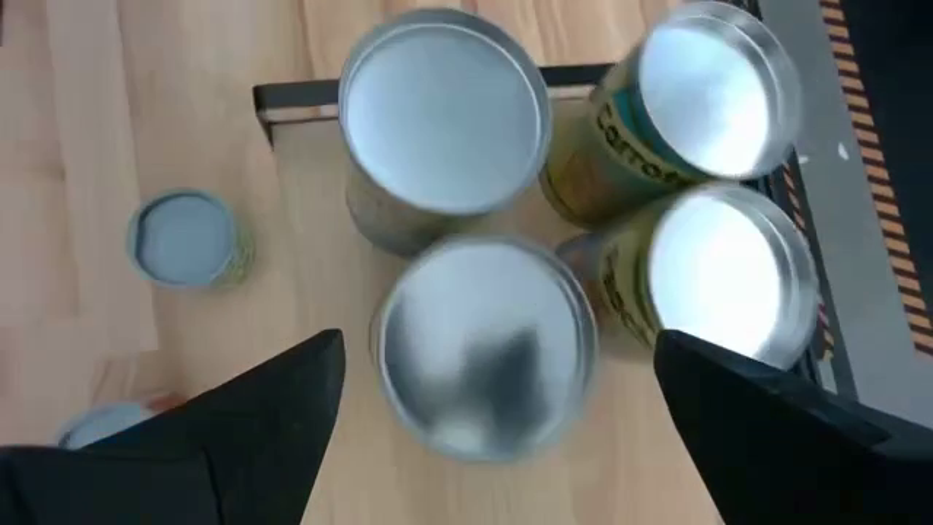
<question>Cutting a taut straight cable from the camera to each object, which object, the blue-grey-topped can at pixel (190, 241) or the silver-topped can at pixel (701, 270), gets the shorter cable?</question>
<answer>the silver-topped can</answer>
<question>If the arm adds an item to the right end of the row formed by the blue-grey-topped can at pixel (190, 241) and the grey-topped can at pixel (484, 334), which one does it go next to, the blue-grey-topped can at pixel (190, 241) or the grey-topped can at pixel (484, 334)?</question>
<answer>the grey-topped can</answer>
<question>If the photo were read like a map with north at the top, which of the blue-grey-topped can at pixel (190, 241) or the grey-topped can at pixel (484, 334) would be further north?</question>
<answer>the blue-grey-topped can</answer>
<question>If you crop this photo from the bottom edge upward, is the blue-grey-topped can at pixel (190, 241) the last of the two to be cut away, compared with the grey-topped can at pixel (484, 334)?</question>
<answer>yes</answer>
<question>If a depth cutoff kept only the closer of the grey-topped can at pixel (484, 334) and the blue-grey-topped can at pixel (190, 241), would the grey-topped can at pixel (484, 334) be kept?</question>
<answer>yes</answer>
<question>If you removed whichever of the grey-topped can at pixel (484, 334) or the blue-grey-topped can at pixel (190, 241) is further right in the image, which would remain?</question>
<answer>the blue-grey-topped can</answer>
